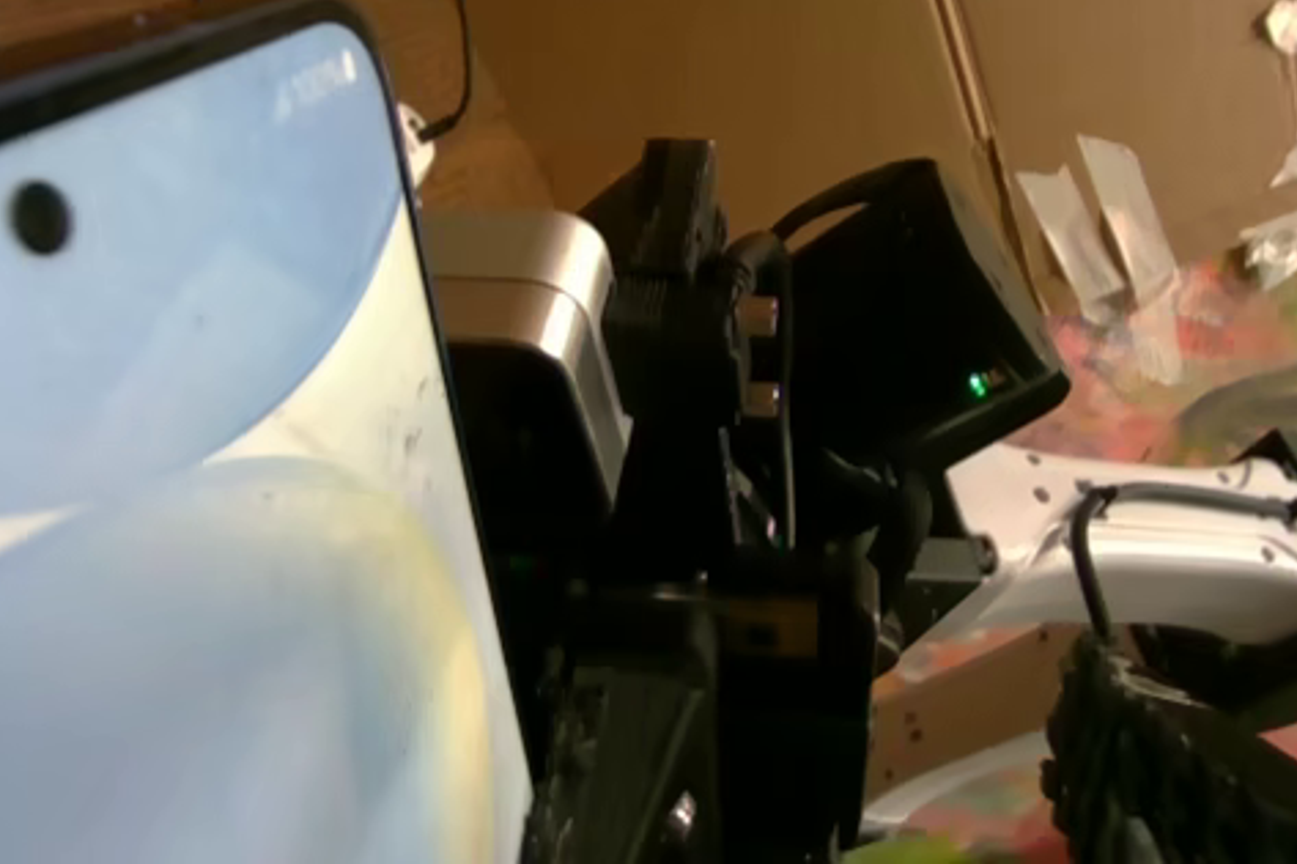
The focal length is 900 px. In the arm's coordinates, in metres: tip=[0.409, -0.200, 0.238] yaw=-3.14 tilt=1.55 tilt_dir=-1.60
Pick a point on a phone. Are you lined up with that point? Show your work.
Phone: at (176, 656)
Going straight down, the gripper lands at: (498, 753)
Gap right in the image ~ -0.047 m
Gap up in the image ~ -0.033 m (as if seen from straight overhead; perspective puts the point's pixel above the landing spot)
Image right, in the arm's axes = (cos(yaw), sin(yaw)) = (cos(-3.14), sin(-3.14)) = (-1.000, -0.002)
Image up, in the arm's axes = (-sin(yaw), cos(yaw)) = (0.002, -1.000)
Move = gap right * image right + gap up * image up = -0.047 * (-1.000, -0.002) + (-0.033) * (0.002, -1.000) = (0.047, 0.033) m
Goal = tip + move = (0.409, -0.200) + (0.047, 0.033) = (0.456, -0.167) m
Distance to move = sqrt(0.047**2 + 0.033**2) = 0.057 m
Lined up (within 0.02 m)? 0.057 >= 0.02, so no
